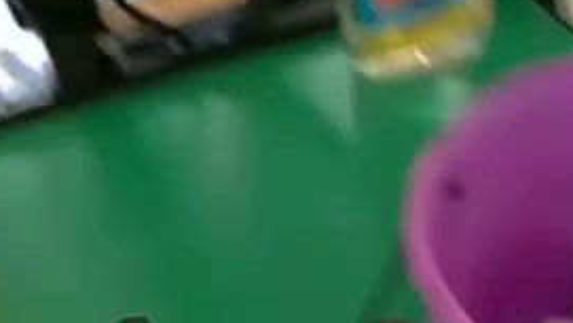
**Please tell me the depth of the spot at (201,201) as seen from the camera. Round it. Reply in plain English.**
It's roughly 46cm from the lens.

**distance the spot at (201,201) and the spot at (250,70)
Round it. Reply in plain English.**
I get 15cm.

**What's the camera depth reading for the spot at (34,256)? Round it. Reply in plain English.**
44cm, roughly.

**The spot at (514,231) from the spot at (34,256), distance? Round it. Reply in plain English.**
Best guess: 30cm.

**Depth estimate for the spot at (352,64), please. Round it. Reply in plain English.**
Looks like 54cm.

